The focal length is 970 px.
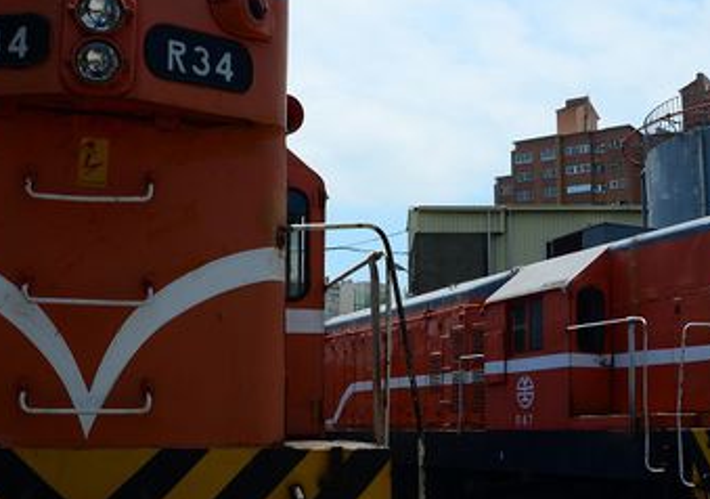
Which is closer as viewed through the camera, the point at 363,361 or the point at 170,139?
the point at 170,139

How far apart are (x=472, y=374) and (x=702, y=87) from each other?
3512 centimetres

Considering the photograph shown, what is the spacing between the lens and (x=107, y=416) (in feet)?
12.1

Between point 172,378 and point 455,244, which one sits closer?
point 172,378

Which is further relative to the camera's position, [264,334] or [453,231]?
[453,231]

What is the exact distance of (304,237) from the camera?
532 cm

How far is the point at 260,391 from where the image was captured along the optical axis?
12.7ft

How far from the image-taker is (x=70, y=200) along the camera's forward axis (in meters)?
3.81

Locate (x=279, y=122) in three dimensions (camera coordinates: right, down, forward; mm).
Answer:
(-308, -520, 4089)

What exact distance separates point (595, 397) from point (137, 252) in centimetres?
660

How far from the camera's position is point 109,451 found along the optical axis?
347 centimetres

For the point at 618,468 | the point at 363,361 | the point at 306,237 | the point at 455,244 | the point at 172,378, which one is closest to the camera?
the point at 172,378

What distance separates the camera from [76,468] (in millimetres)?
3434

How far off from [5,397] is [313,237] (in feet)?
6.92

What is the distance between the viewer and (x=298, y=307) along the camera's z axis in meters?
5.22

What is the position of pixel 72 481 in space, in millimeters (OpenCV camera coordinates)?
(-989, 814, 3424)

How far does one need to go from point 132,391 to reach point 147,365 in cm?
11

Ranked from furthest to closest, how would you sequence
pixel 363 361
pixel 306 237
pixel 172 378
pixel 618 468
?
pixel 363 361 > pixel 618 468 > pixel 306 237 > pixel 172 378

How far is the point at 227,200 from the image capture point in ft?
13.0

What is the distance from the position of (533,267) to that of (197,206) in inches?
291

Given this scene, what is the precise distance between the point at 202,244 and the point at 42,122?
75cm

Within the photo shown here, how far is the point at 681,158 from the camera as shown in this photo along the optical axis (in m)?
25.2

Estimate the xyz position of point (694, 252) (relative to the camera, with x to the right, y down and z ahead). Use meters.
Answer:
(3.14, 0.02, 8.75)
